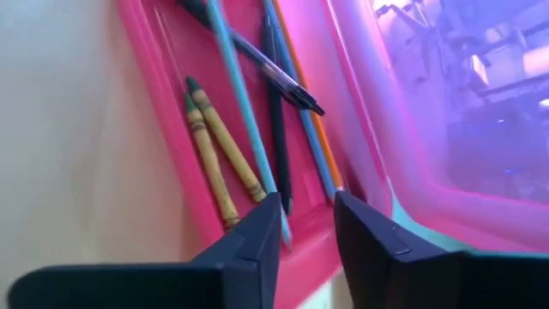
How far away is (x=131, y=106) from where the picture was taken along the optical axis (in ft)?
0.496

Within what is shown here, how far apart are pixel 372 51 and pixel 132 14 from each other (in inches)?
6.14

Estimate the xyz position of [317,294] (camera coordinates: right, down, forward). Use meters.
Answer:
(0.028, 0.101, 0.203)

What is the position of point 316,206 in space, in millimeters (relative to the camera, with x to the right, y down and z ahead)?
(28, 38, 214)

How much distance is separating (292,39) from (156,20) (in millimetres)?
100

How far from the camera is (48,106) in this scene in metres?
0.129

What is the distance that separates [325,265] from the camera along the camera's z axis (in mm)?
192

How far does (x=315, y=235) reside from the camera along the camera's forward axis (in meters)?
0.199

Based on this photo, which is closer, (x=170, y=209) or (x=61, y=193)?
(x=61, y=193)

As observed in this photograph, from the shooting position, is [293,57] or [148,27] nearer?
[148,27]

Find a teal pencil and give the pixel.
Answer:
(240, 102)

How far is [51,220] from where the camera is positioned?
0.123m

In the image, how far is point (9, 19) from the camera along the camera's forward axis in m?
0.127

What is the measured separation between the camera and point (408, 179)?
0.663 feet

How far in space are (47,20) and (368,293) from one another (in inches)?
7.16

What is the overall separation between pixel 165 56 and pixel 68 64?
0.049 m

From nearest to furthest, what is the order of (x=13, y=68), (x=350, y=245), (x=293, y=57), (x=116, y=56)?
1. (x=350, y=245)
2. (x=13, y=68)
3. (x=116, y=56)
4. (x=293, y=57)

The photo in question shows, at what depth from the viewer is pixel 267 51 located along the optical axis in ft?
0.674
